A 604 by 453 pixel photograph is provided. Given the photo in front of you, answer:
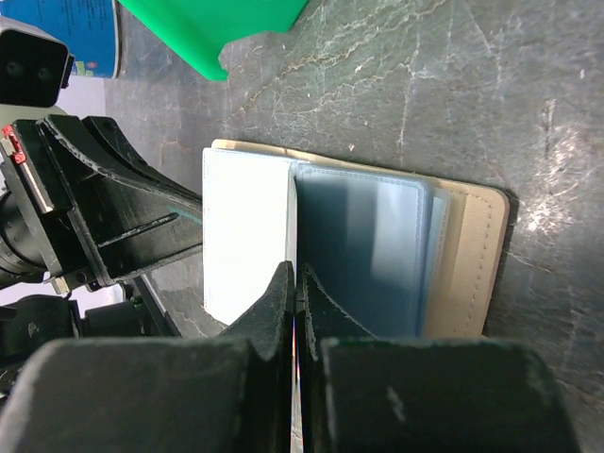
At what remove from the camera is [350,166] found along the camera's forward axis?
139 millimetres

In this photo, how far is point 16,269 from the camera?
0.777 feet

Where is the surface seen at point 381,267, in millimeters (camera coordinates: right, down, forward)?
(28, 14, 126)

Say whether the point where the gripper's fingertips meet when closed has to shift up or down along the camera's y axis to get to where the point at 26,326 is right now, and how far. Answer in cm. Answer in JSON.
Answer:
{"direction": "down", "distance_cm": 7.4}

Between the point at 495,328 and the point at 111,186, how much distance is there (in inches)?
8.03

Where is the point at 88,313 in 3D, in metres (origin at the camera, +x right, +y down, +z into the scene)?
(-0.227, 0.092, 0.392)

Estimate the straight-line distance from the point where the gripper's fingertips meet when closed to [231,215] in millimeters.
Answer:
57

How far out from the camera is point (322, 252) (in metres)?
0.151

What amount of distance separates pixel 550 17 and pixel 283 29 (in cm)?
10.3

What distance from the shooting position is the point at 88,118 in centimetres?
22.4

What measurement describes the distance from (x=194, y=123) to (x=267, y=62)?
0.102m

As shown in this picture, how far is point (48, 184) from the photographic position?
19.7 centimetres

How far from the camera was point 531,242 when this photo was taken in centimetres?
9.1

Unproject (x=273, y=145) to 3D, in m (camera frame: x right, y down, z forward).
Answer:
(-0.013, -0.040, 0.180)

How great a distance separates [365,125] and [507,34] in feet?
0.167

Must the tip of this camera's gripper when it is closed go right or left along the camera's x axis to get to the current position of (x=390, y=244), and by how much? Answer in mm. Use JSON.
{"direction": "right", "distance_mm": 32}

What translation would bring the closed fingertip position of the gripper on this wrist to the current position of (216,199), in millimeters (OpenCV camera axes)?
(-42, -32, 44)

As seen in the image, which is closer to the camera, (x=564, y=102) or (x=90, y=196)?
(x=564, y=102)

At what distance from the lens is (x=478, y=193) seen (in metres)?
0.098

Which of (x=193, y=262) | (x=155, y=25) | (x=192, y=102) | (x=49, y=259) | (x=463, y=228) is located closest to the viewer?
(x=463, y=228)

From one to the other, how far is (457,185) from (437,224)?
1.3cm

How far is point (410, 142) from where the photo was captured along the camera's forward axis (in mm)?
117

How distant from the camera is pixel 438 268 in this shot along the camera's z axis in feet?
0.365

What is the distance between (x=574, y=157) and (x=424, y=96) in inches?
1.75

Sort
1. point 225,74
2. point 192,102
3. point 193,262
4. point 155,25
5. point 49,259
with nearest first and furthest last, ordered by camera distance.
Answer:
point 155,25 → point 225,74 → point 49,259 → point 192,102 → point 193,262

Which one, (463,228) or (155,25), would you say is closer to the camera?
(463,228)

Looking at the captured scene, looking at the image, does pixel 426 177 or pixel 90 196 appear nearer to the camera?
pixel 426 177
